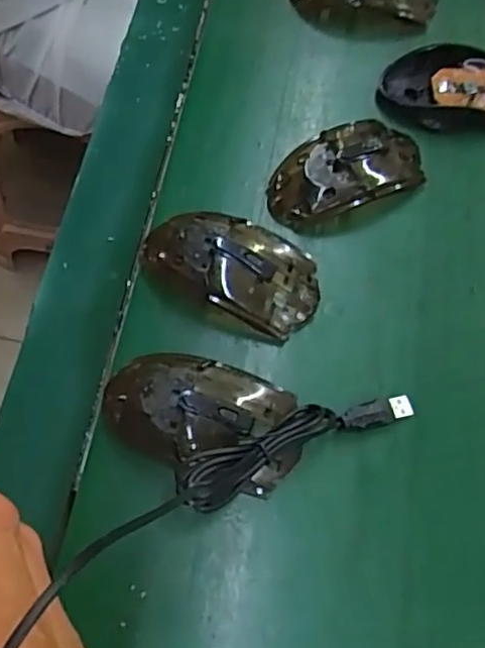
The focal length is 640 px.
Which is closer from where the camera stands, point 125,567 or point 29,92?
point 125,567

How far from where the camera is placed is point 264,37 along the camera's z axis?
48.9 cm

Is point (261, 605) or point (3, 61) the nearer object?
point (261, 605)

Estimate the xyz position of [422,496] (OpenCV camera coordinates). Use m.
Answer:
(0.099, 0.094, 0.356)

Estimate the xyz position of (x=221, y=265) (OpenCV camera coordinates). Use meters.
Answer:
(-0.013, -0.034, 0.373)

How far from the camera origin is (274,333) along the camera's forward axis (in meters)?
0.39

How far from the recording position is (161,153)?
0.43m

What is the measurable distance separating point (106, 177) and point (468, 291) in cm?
24.7

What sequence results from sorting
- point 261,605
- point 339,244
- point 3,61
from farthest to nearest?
1. point 3,61
2. point 339,244
3. point 261,605

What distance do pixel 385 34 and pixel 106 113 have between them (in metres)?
0.23

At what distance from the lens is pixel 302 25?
49.6 centimetres

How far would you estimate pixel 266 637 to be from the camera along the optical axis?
0.32 meters

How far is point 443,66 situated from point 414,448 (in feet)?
0.93

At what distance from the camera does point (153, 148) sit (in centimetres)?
43.2

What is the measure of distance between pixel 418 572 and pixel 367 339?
0.13 meters

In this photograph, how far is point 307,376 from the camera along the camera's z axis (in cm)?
37.7

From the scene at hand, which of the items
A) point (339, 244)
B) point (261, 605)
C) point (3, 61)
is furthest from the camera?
point (3, 61)

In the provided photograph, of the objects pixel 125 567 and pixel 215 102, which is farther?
pixel 215 102

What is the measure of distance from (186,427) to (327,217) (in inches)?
6.68

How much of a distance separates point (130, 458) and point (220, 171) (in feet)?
0.66

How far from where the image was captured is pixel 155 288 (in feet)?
1.29

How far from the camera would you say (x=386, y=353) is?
1.286 feet

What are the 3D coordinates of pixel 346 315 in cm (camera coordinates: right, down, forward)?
(6.4, -0.5, 39.9)
